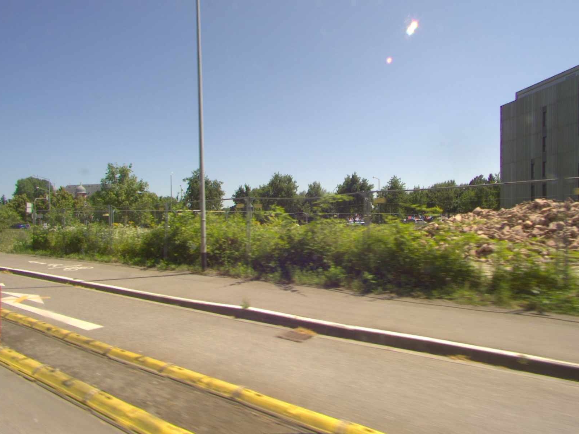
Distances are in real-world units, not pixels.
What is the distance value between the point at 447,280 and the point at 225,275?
551 cm

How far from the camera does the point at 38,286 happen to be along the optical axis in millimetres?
8828

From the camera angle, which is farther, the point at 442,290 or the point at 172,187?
the point at 172,187

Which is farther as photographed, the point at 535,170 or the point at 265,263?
the point at 535,170

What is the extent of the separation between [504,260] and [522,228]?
8.91 m

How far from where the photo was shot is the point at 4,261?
1361 centimetres

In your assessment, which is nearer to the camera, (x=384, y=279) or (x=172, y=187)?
(x=384, y=279)

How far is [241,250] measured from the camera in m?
10.3

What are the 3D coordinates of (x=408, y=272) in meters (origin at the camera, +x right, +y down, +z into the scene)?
(2.53, 1.14, 7.43)

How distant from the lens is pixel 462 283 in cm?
645

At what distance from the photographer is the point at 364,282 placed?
729 centimetres

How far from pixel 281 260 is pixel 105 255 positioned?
761 centimetres

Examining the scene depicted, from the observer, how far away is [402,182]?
2907 inches

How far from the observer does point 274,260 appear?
9201 millimetres

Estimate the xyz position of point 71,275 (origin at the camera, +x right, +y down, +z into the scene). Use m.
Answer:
(-5.95, 1.54, 9.95)

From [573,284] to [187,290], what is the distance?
23.5ft

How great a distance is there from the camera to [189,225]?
40.5 feet

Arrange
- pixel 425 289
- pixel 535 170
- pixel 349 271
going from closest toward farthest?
pixel 425 289 < pixel 349 271 < pixel 535 170

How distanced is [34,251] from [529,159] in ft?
245

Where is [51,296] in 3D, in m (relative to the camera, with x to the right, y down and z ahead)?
(-5.00, 1.62, 7.65)

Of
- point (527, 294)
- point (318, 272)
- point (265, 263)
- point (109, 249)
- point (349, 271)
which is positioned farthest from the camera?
point (109, 249)

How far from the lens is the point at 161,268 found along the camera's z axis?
35.4 ft

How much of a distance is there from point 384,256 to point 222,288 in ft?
11.8
